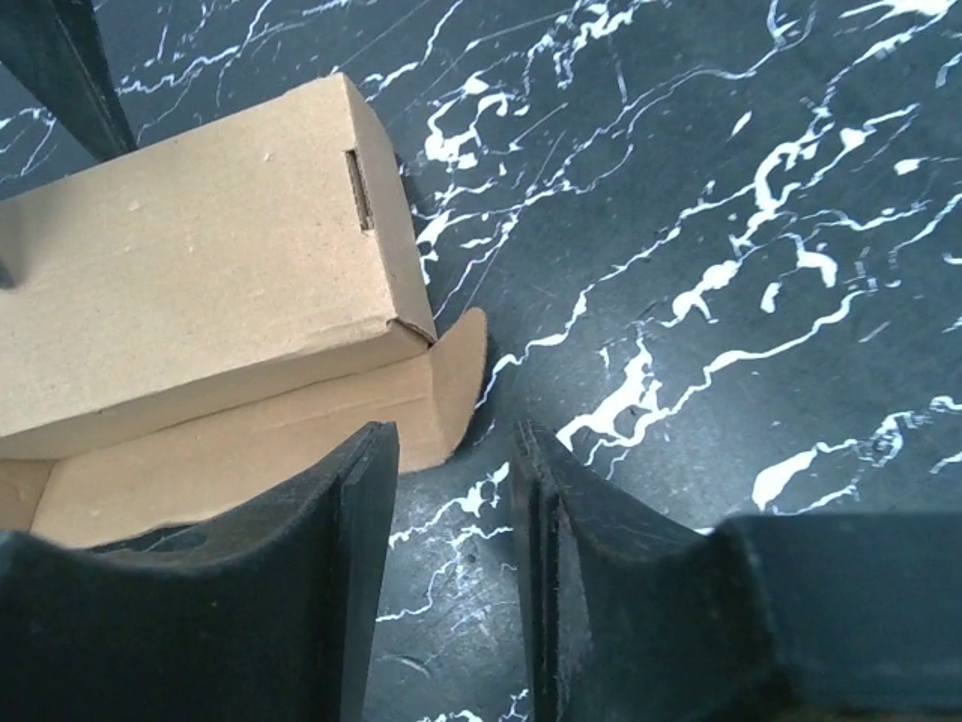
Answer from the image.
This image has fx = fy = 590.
Q1. After a 4 centimeters push forward along its pointing axis, is the end effector still shy of the cardboard at <226, 266>?
Options: No | Yes
A1. Yes

Q2. Would the tool's pointing direction hit within 4 centimeters of the cardboard at <226, 266>?
Options: No | Yes
A2. No

